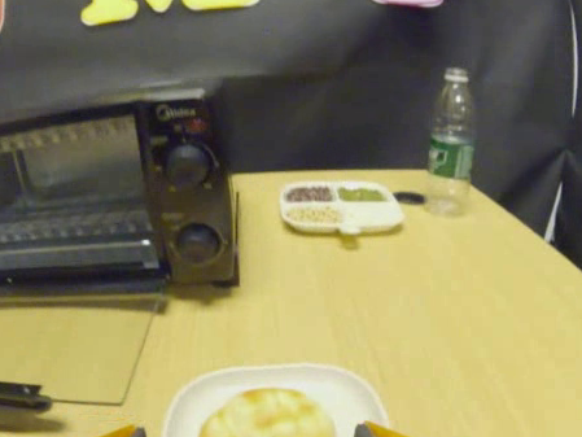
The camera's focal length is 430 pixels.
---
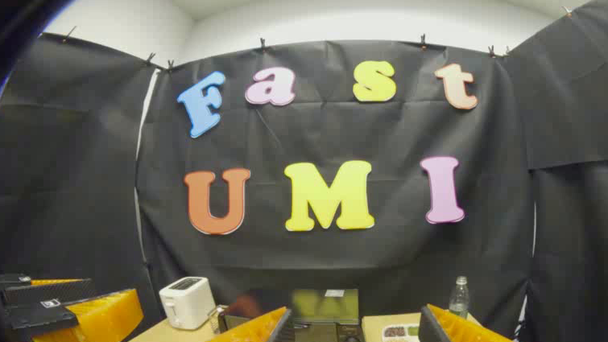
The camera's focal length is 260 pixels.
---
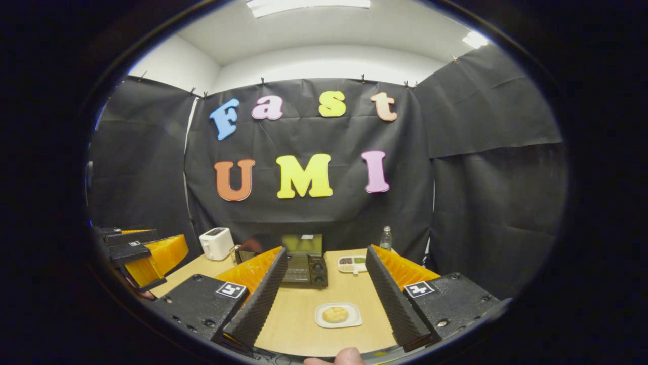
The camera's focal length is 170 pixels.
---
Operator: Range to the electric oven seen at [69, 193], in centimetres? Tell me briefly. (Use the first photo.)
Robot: About 53.2 centimeters from the camera.
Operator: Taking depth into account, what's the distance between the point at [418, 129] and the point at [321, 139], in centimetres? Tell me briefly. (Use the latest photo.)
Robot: roughly 78.8 centimeters
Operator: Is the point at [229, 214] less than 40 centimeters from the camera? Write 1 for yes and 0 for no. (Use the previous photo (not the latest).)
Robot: 0
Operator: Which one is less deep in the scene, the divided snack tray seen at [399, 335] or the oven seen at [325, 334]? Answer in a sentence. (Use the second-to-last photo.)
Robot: That's the oven.
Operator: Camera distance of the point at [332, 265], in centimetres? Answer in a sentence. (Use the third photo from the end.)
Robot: That's 42.3 centimeters.
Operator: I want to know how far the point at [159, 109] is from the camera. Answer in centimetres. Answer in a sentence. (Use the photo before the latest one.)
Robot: The depth is 112.9 centimeters.
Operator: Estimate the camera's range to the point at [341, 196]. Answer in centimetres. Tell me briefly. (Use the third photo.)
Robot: Maybe 102.6 centimeters.
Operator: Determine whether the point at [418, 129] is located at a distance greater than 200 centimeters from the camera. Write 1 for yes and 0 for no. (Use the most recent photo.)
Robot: 0
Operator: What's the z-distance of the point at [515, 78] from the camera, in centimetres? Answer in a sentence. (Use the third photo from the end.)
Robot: The point at [515, 78] sits about 80.0 centimeters away.
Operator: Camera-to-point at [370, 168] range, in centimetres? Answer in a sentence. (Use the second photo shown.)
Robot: Its depth is about 103.8 centimeters.
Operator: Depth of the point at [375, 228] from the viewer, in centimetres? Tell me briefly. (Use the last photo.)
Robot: 101.7 centimeters or so.
